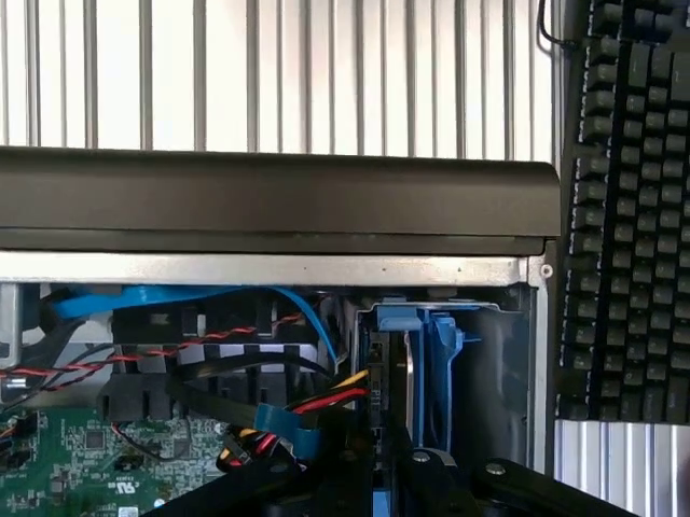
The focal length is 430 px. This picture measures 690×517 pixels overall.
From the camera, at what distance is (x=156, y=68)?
321mm

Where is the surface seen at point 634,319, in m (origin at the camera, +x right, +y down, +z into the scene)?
(0.216, 0.042, 0.314)

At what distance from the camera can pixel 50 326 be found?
0.175 meters

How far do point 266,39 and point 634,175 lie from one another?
0.298 m

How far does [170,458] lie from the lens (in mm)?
296

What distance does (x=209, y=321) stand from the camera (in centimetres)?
21.2

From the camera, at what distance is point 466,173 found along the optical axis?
6.26 inches

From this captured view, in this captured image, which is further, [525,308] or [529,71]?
[529,71]

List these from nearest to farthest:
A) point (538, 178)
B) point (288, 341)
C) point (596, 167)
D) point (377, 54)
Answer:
1. point (538, 178)
2. point (288, 341)
3. point (596, 167)
4. point (377, 54)

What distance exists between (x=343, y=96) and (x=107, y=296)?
0.245m

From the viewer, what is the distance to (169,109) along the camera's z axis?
0.322 metres

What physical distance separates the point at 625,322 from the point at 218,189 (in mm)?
314

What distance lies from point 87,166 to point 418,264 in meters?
0.122

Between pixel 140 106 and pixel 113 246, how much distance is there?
0.220m

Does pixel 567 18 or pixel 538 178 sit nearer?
pixel 538 178

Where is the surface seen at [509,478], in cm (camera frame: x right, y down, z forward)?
(3.9, 5.1, 9.9)

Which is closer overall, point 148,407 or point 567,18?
point 148,407

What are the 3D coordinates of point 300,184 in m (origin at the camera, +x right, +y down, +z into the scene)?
(-0.016, -0.028, 0.151)

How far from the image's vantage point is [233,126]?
1.071 ft

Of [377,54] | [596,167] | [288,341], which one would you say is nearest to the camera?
[288,341]

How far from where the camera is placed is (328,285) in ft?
0.522

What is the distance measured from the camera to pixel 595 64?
1.045 ft

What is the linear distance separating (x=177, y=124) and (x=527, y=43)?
289mm
